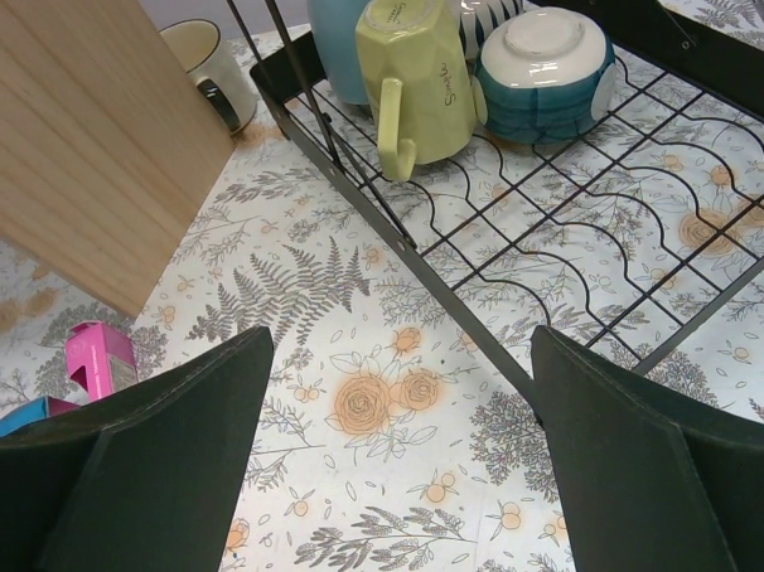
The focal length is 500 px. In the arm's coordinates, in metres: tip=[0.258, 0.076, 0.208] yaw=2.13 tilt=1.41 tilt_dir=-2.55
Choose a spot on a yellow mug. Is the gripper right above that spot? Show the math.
Yellow mug: at (407, 35)
Spot straight below the gripper: (466, 460)
Offset right in the image ≈ -0.011 m
Offset up in the image ≈ 0.241 m
Image right, in the arm's axes = (cos(yaw), sin(yaw)) = (cos(2.13), sin(2.13)) = (-0.531, 0.848)
Image up, in the arm's axes = (-sin(yaw), cos(yaw)) = (-0.848, -0.531)
Move = offset right × image right + offset up × image up = -0.011 × (-0.531, 0.848) + 0.241 × (-0.848, -0.531) = (-0.199, -0.137) m
Target = tip + move = (0.258, 0.076) + (-0.199, -0.137) = (0.059, -0.061) m
Length of the move = √((-0.199)² + (-0.137)²) = 0.242 m
Lined up (within 0.02 m)? 0.242 ≥ 0.02, so no
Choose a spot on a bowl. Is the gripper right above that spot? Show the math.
Bowl: at (545, 73)
Spot straight below the gripper: (466, 460)
Offset right in the image ≈ 0.080 m
Offset up in the image ≈ 0.249 m
Image right, in the arm's axes = (cos(yaw), sin(yaw)) = (cos(2.13), sin(2.13)) = (-0.531, 0.848)
Image up, in the arm's axes = (-sin(yaw), cos(yaw)) = (-0.848, -0.531)
Move = offset right × image right + offset up × image up = 0.080 × (-0.531, 0.848) + 0.249 × (-0.848, -0.531) = (-0.254, -0.064) m
Target = tip + move = (0.258, 0.076) + (-0.254, -0.064) = (0.004, 0.012) m
Length of the move = √((-0.254)² + (-0.064)²) = 0.262 m
Lined up (within 0.02 m)? 0.262 ≥ 0.02, so no
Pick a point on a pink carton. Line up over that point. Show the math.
Pink carton: at (98, 352)
Spot straight below the gripper: (466, 460)
Offset right in the image ≈ -0.265 m
Offset up in the image ≈ 0.076 m
Image right, in the arm's axes = (cos(yaw), sin(yaw)) = (cos(2.13), sin(2.13)) = (-0.531, 0.848)
Image up, in the arm's axes = (-sin(yaw), cos(yaw)) = (-0.848, -0.531)
Move = offset right × image right + offset up × image up = -0.265 × (-0.531, 0.848) + 0.076 × (-0.848, -0.531) = (0.076, -0.265) m
Target = tip + move = (0.258, 0.076) + (0.076, -0.265) = (0.334, -0.189) m
Length of the move = √(0.076² + (-0.265)²) = 0.276 m
Lined up already (within 0.02 m)? 0.276 ≥ 0.02, so no
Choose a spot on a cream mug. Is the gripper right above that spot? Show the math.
Cream mug: at (194, 42)
Spot straight below the gripper: (466, 460)
Offset right in the image ≈ -0.227 m
Offset up in the image ≈ 0.367 m
Image right, in the arm's axes = (cos(yaw), sin(yaw)) = (cos(2.13), sin(2.13)) = (-0.531, 0.848)
Image up, in the arm's axes = (-sin(yaw), cos(yaw)) = (-0.848, -0.531)
Move = offset right × image right + offset up × image up = -0.227 × (-0.531, 0.848) + 0.367 × (-0.848, -0.531) = (-0.191, -0.387) m
Target = tip + move = (0.258, 0.076) + (-0.191, -0.387) = (0.067, -0.311) m
Length of the move = √((-0.191)² + (-0.387)²) = 0.432 m
Lined up (within 0.02 m)? 0.432 ≥ 0.02, so no
